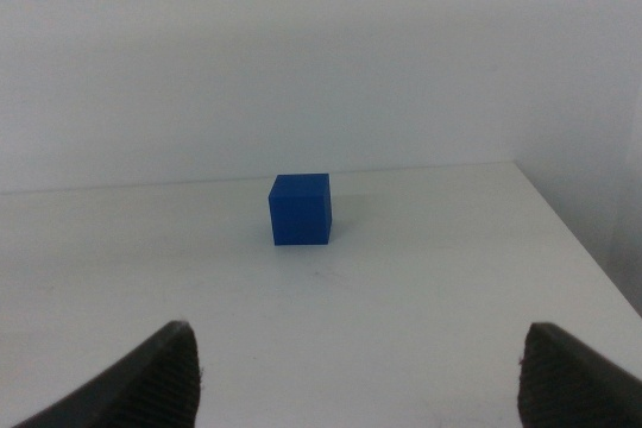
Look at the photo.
> hmm, the blue cube @ [300, 194]... left of my hand or right?
left
> What is the projected distance from the fingertips to the blue cube @ [300, 194] along the approach direction? A rough figure will do.
14 inches
